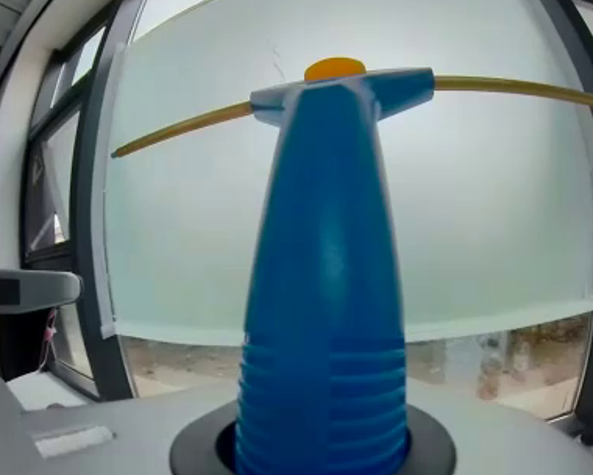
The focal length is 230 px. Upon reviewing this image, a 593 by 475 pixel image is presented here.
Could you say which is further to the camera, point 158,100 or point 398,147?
point 158,100

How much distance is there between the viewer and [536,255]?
0.392 meters

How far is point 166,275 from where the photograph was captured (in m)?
0.699

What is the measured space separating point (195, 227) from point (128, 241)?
1.057ft

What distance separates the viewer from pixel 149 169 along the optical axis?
72.8 centimetres

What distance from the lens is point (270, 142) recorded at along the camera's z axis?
1.945ft

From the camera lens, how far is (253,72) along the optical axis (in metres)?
0.615

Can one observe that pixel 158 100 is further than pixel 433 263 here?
Yes

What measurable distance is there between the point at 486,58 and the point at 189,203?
0.913m

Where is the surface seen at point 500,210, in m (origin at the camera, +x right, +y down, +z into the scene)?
(0.460, -0.069, 0.423)

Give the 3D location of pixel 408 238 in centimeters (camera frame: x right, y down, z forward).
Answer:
(24.7, 0.0, 49.0)

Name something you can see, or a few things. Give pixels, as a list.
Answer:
- ribbed blue handle [325,322]
- blade [501,86]
- glass [487,213]

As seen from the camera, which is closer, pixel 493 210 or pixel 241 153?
pixel 493 210

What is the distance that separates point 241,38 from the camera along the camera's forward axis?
0.635m

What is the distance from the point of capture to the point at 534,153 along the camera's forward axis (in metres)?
0.390

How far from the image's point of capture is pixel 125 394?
2.473ft

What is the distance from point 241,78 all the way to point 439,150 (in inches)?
22.80

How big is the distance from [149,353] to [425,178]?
1.110 metres
